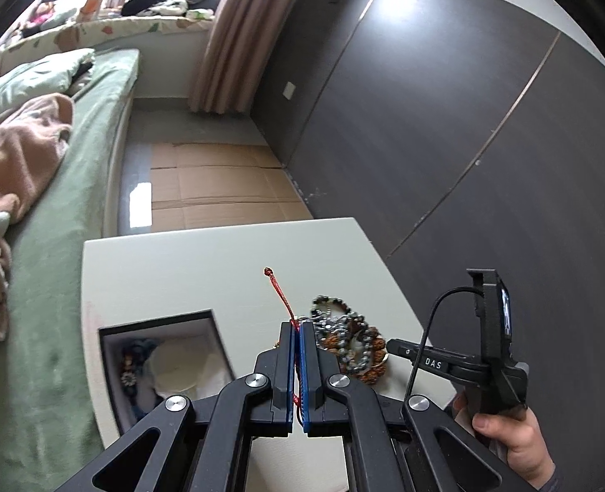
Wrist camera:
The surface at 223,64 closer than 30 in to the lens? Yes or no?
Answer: No
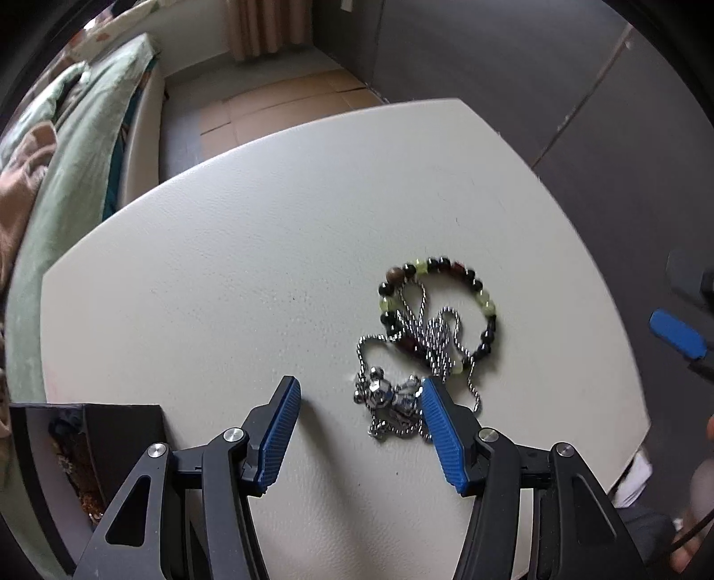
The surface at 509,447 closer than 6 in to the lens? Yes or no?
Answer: Yes
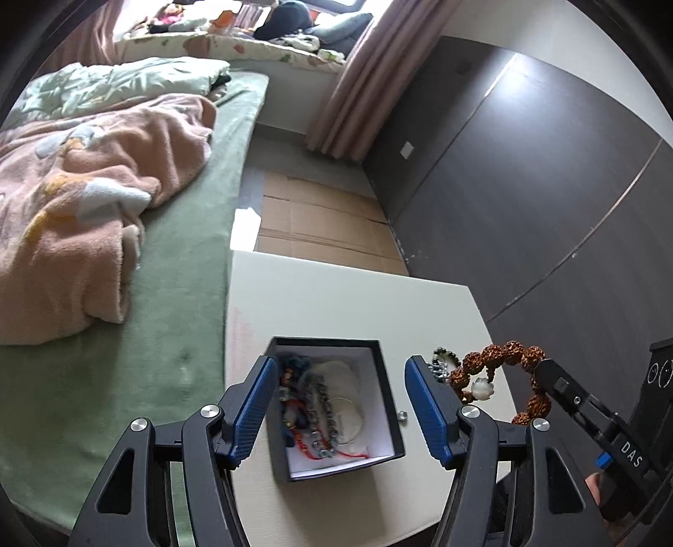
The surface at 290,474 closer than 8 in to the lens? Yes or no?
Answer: Yes
